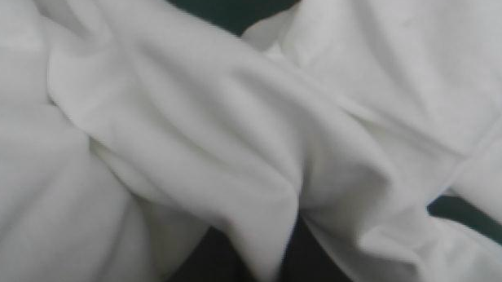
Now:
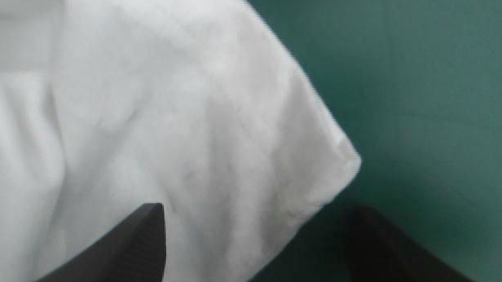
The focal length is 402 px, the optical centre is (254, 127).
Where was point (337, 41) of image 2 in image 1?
out of view
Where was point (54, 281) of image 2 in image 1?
on the gripper
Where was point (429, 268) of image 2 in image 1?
on the gripper
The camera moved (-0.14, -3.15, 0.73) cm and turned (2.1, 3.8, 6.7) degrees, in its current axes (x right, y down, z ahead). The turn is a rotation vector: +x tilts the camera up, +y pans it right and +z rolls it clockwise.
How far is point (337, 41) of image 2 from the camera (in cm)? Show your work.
Match in image 1: out of view, so can't triangulate
Depth ~ 12.2 cm
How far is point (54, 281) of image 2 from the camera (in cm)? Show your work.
Match in image 1: it moves with the camera, so can't triangulate
Depth ~ 7.8 cm
